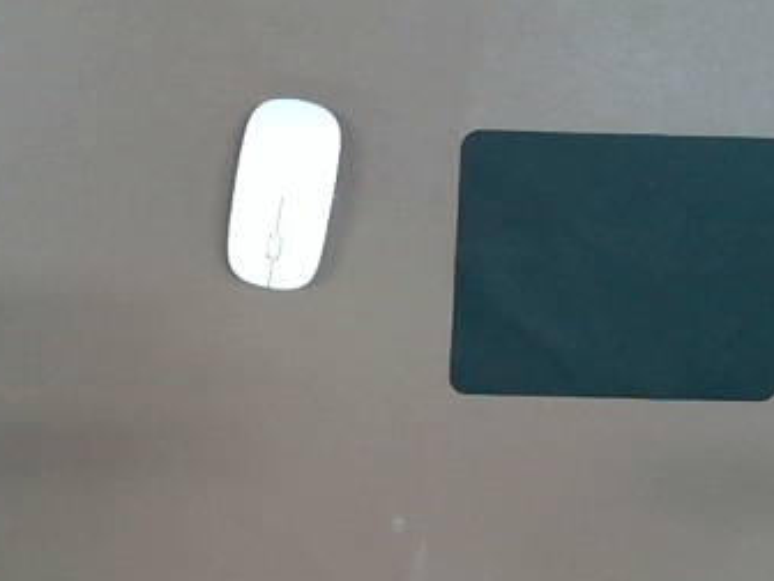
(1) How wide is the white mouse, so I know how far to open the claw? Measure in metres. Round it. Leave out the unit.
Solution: 0.06
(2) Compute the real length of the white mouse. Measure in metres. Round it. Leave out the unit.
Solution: 0.11
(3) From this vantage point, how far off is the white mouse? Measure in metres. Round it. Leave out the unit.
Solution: 0.53
